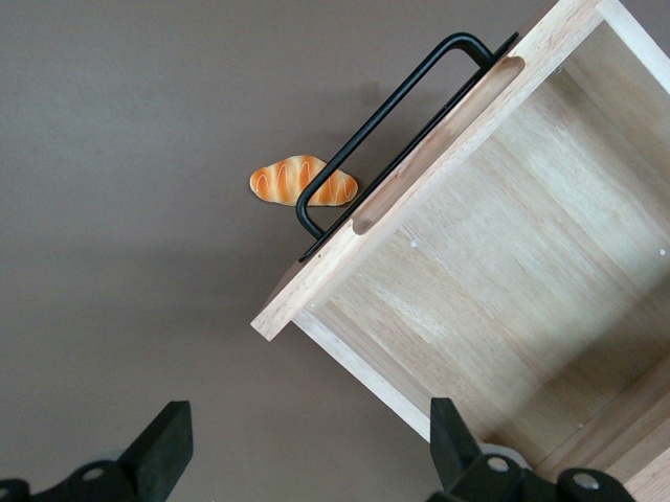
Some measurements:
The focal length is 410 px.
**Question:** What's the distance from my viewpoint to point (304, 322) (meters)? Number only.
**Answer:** 0.243

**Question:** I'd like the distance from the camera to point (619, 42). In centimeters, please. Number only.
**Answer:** 24.0

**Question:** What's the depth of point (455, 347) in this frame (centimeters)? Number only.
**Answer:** 36.9

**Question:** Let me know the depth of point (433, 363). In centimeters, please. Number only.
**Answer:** 37.1

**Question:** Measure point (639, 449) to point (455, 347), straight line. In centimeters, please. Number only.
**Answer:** 14.4

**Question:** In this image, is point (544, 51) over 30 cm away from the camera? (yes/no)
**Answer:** no

